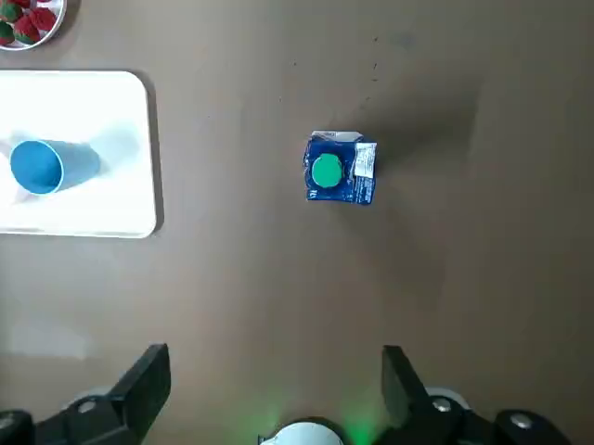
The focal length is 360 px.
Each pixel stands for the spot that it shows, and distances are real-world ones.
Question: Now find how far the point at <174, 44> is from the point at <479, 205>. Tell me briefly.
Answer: Around 53.3 centimetres.

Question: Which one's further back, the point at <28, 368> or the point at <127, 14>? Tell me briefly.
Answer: The point at <28, 368> is further away.

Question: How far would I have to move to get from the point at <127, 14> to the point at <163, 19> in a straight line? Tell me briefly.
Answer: I get 5.6 centimetres.

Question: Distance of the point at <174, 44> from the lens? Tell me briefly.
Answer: 54.0 centimetres or so.

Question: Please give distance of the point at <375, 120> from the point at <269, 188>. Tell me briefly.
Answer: I get 19.6 centimetres.

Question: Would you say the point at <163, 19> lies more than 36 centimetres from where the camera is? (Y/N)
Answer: Y

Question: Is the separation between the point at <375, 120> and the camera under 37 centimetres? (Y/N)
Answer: N

